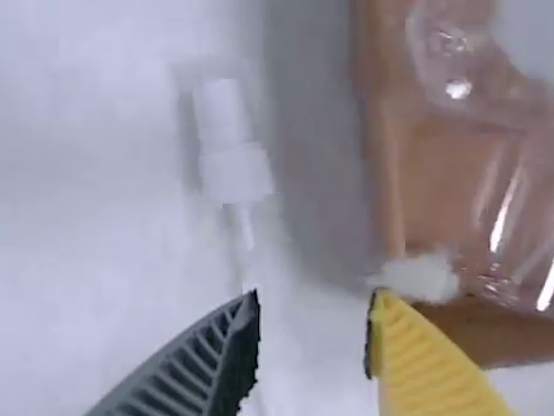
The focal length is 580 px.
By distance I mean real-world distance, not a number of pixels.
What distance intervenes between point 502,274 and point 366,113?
72 millimetres

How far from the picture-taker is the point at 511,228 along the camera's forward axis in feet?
0.621

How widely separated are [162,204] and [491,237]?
0.367 ft

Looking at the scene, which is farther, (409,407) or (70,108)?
(70,108)

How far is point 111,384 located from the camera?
21.3 centimetres

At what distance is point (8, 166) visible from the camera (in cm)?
19.8

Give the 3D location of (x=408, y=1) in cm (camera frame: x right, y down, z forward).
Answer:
(4.0, -6.2, 17.3)

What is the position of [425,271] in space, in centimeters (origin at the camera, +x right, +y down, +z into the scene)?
(4.8, 2.1, 18.6)

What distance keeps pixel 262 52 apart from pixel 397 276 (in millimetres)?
85

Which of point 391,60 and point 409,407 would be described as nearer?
point 409,407

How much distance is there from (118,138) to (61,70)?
0.028 meters

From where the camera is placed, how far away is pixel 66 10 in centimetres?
18.6

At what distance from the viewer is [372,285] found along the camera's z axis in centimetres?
19.8

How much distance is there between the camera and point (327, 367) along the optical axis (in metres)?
0.206

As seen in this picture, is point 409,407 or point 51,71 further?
point 51,71

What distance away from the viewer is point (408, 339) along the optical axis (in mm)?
113

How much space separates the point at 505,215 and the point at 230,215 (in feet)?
0.300

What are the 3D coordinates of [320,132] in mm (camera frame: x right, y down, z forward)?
(15, -25, 190)

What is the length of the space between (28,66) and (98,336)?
0.096m

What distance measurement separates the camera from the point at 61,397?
21.7cm

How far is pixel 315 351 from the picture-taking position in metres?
0.206
